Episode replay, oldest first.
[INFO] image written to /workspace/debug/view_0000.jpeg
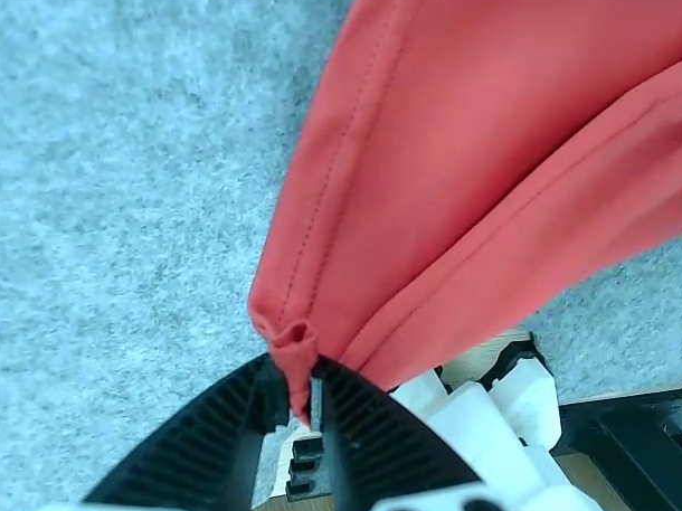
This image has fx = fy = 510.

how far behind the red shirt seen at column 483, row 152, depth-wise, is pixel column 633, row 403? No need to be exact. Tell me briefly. Close to 0.17 metres.
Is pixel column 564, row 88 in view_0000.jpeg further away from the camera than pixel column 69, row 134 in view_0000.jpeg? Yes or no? Yes.
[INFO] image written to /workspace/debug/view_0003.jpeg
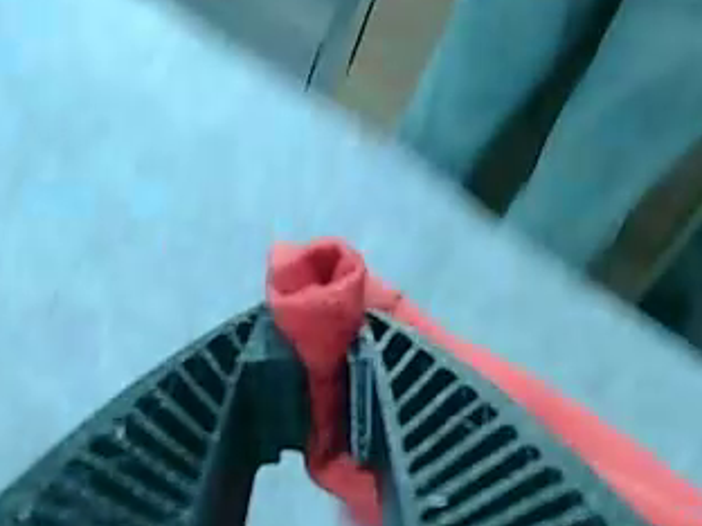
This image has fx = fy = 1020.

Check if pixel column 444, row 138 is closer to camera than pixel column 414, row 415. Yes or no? No.
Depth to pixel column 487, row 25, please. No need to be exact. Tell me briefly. 1.09 metres from the camera.
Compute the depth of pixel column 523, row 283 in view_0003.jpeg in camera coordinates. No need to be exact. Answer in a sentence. It's 0.64 metres away.
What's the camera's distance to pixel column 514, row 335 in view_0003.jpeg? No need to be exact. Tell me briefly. 0.61 metres.
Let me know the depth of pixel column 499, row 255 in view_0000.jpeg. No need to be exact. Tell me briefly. About 0.19 metres.
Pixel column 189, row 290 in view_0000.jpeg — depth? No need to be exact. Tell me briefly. About 0.19 metres.
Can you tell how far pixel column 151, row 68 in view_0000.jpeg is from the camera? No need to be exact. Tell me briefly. 0.13 metres or so.
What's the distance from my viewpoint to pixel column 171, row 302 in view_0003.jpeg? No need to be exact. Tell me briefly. 0.55 metres from the camera.
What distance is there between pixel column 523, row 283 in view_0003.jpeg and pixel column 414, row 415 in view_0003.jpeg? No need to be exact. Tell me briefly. About 0.53 metres, straight-line.
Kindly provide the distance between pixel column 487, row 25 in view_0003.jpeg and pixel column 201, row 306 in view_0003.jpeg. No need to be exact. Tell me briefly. Looks like 0.65 metres.
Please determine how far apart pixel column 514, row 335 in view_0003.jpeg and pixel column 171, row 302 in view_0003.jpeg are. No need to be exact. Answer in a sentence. It's about 0.20 metres.
